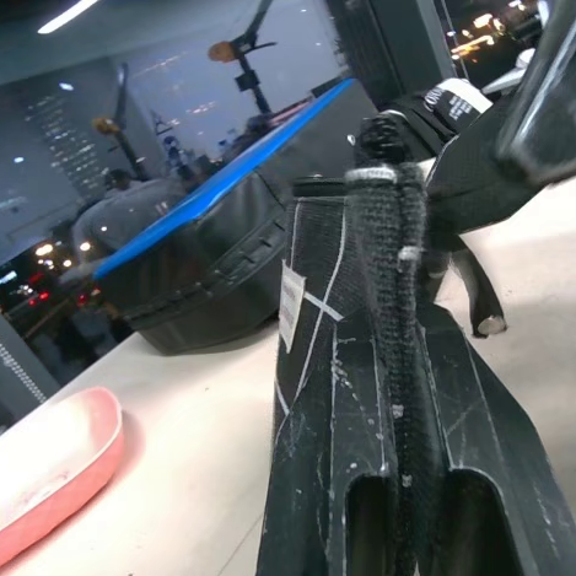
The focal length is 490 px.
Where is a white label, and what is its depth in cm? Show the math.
Location: (291, 289)
Opposite edges: (288, 350), (294, 272)
Size in the image = sqrt((294 - 288)**2 + (350 - 272)**2) = 78 px
Real size ~ 2.2 cm
Distance = focal length * real size / size in the image = 490 * 2.2 / 78 = 13.8 cm
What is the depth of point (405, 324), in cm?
7.1
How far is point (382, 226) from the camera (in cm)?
7.0
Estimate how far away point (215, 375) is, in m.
0.40
